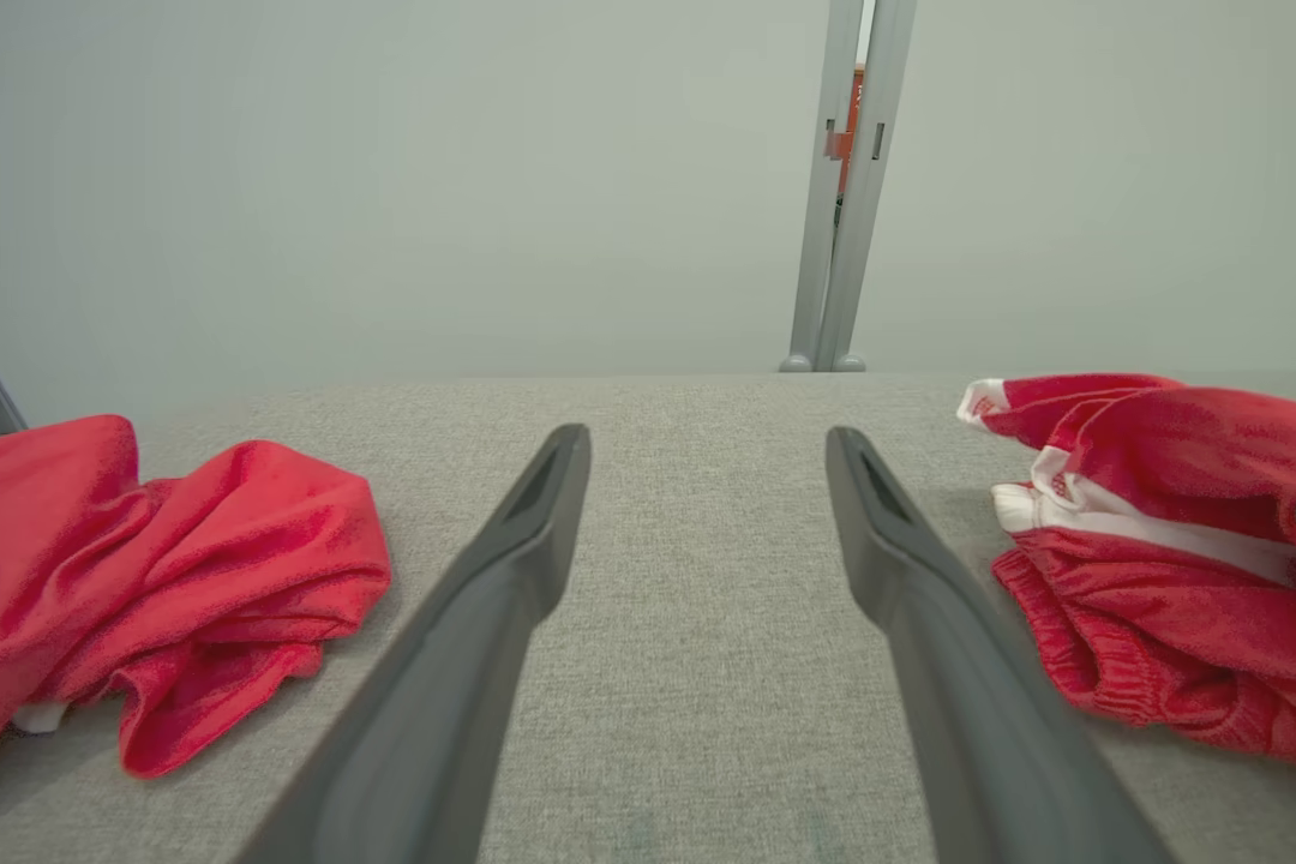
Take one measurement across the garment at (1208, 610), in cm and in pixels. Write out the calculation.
Real span: about 10.2 cm
Edge pixels: (1182, 734), (1254, 392)
Span in pixels = sqrt((1254 - 1182)^2 + (734 - 392)^2) = 349 px
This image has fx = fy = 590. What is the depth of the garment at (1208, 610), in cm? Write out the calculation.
Depth = focal length * real span / span in pixels = 590 * 10.2 / 349 = 17.2 cm
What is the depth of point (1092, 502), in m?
0.190
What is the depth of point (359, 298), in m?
0.636
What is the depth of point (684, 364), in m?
0.703
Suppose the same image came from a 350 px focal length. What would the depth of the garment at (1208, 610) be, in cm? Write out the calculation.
Depth = focal length * real span / span in pixels = 350 * 10.2 / 349 = 10.2 cm
